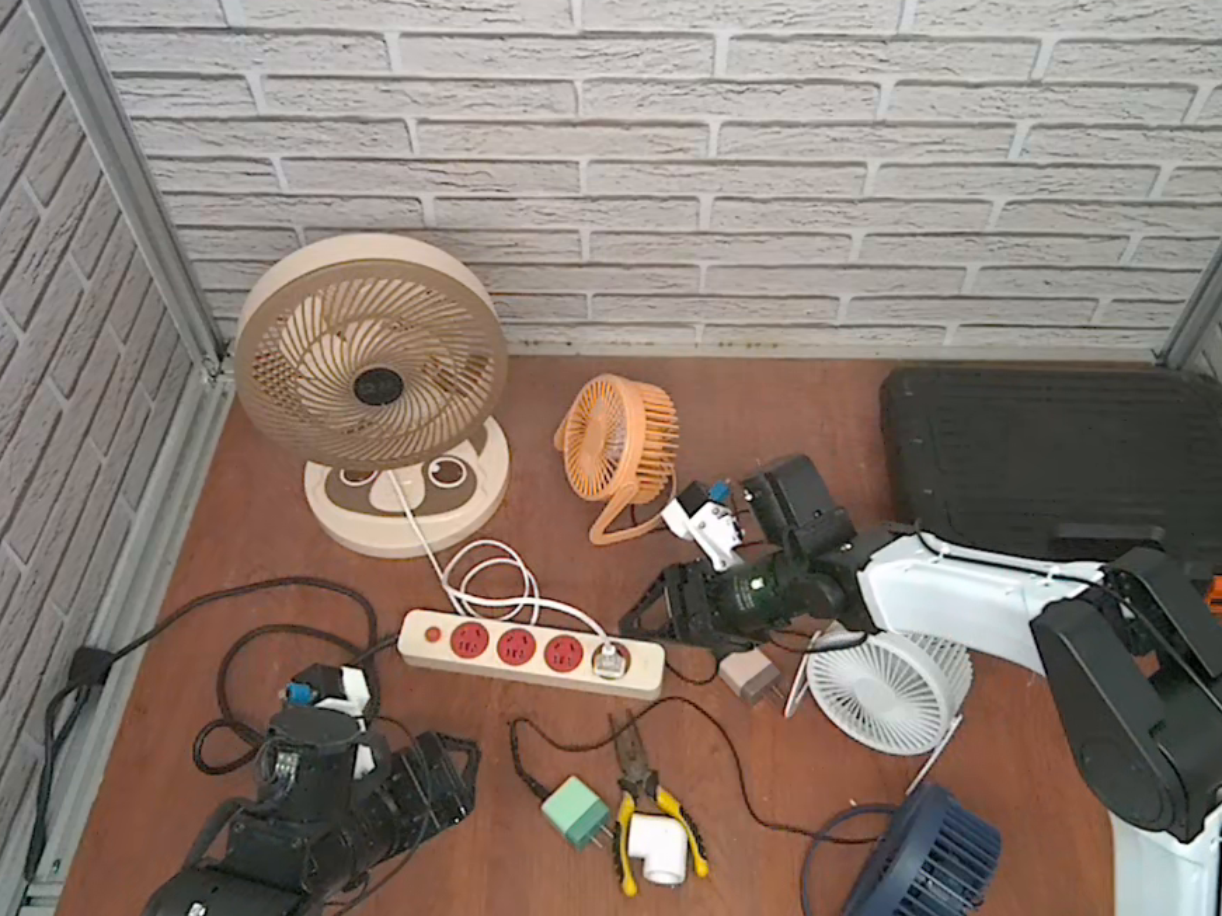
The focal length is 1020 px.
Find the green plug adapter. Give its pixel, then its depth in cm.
(573, 808), 85.9 cm
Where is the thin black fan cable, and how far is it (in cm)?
(542, 791), 87.8 cm
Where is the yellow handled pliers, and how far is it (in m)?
(637, 786), 0.886 m
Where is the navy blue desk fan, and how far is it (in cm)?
(921, 881), 71.9 cm
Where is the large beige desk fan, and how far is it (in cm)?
(378, 362), 87.3 cm
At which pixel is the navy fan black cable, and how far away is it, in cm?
(866, 805), 88.6 cm
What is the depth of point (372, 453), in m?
0.96
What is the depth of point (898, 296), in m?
1.20
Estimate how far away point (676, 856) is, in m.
0.84
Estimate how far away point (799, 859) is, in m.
0.86
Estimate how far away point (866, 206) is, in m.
1.11
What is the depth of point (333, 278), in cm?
82.4
